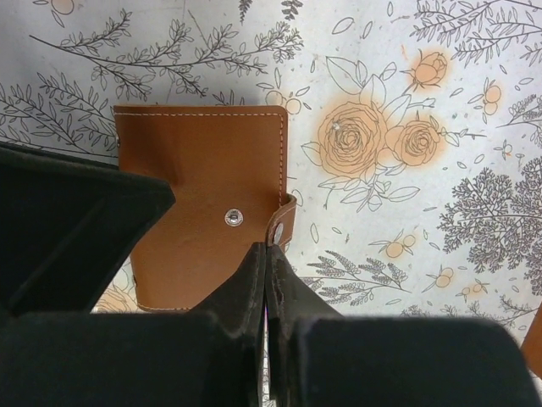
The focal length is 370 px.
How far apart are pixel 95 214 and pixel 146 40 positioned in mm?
87

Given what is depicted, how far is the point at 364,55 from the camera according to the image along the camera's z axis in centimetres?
18.9

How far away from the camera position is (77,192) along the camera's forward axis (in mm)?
123

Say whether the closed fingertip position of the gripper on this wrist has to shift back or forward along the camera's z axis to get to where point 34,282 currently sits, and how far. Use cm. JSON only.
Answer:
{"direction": "back", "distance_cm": 3.7}

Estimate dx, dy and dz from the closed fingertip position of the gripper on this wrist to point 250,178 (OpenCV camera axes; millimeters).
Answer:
(-8, -32, 32)

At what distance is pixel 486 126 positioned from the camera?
0.712ft

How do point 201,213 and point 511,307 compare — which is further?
point 511,307

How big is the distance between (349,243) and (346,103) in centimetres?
8.3

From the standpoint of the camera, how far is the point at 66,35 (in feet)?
0.524

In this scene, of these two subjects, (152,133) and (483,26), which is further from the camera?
(483,26)

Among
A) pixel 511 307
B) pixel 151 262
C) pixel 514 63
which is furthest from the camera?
pixel 511 307

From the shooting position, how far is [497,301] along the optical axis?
26.3cm

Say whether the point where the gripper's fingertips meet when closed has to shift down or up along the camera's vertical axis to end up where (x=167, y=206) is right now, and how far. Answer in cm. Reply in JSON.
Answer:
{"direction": "up", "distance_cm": 1.9}

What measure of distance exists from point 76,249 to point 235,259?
0.273ft

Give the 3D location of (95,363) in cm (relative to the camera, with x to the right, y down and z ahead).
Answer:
(-1.5, 1.4, 3.1)

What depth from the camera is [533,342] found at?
27.4 centimetres

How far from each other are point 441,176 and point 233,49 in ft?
0.465

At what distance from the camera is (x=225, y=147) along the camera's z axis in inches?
6.90

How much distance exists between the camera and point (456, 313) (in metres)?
0.259

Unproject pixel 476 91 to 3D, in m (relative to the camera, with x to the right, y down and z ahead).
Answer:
(0.117, -0.064, 0.209)

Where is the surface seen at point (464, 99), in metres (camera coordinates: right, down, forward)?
(0.110, -0.059, 0.209)

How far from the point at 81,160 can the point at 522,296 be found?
0.995 ft

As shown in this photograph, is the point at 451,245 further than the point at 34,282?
Yes

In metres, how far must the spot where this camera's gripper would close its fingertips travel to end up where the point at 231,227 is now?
0.043

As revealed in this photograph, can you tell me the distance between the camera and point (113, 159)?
18.0 centimetres

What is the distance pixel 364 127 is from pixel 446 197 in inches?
2.87

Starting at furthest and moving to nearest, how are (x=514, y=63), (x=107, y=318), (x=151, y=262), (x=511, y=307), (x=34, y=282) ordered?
(x=511, y=307)
(x=514, y=63)
(x=151, y=262)
(x=34, y=282)
(x=107, y=318)
